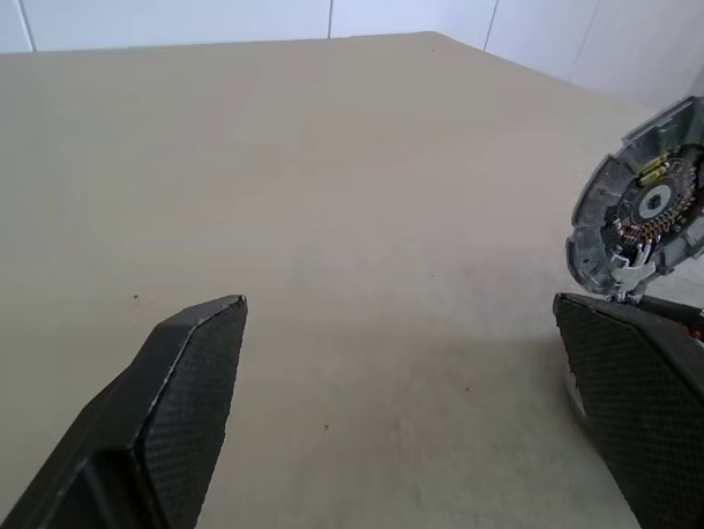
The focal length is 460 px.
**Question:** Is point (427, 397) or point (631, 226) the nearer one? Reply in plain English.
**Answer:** Point (631, 226), by the look of it.

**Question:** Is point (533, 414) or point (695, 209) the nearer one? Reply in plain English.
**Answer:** Point (695, 209), by the look of it.

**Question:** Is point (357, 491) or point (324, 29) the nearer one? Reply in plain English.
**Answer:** Point (357, 491), by the look of it.

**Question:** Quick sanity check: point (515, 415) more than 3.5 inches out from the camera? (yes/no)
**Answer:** yes

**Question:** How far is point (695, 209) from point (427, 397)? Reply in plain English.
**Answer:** 5.2 inches or so.

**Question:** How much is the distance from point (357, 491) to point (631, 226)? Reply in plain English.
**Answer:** ~5.7 inches

